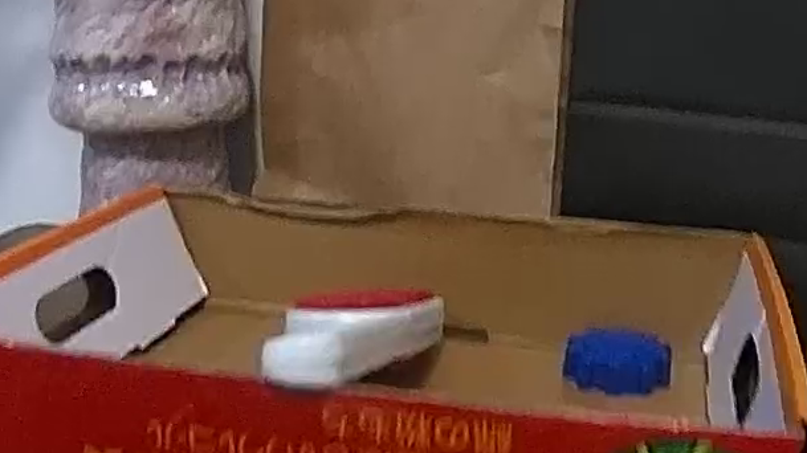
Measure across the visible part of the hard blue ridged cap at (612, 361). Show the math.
Real size ≈ 5.2 cm
Edge pixels: (563, 358), (670, 365)
Apparent size = √((670 − 563)² + (365 − 358)²) = 107 px
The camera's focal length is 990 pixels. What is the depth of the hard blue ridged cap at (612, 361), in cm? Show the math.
Distance from the camera = focal length × real size / apparent size = 990 × 5.2 / 107 = 48.1 cm
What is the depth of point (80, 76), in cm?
56.4
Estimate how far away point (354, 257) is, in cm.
53.0
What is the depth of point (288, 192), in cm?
63.3
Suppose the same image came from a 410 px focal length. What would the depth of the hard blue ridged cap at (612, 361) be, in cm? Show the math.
Distance from the camera = focal length × real size / apparent size = 410 × 5.2 / 107 = 19.9 cm
